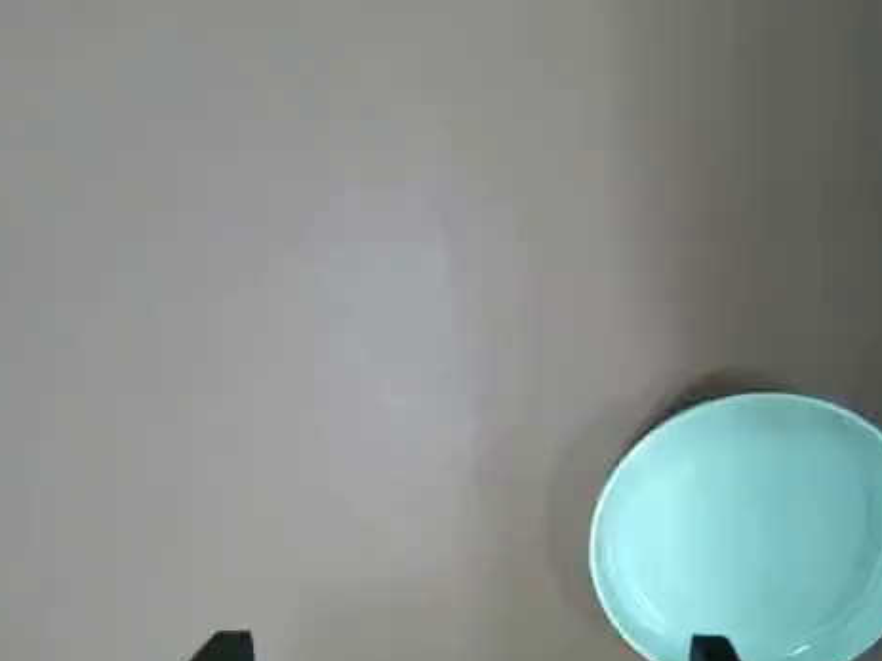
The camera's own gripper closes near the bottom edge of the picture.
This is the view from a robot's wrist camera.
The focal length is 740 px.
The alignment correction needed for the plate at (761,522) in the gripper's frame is 15.2 centimetres to the right and 5.8 centimetres down.
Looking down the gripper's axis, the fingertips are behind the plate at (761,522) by 29.0 centimetres.
